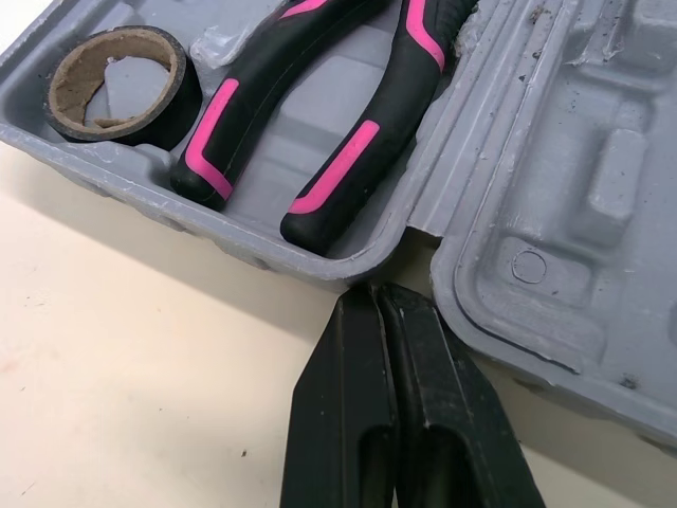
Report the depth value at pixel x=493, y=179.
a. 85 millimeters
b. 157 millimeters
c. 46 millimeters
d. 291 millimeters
a
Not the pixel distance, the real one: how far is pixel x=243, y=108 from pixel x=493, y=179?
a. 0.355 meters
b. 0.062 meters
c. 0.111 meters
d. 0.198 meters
b
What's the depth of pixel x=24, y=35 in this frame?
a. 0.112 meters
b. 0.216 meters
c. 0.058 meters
a
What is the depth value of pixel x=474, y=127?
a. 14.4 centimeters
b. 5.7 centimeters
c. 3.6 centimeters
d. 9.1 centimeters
d
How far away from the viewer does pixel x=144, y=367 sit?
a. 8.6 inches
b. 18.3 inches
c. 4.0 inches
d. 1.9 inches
c
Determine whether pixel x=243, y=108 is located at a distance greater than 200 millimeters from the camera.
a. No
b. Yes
a
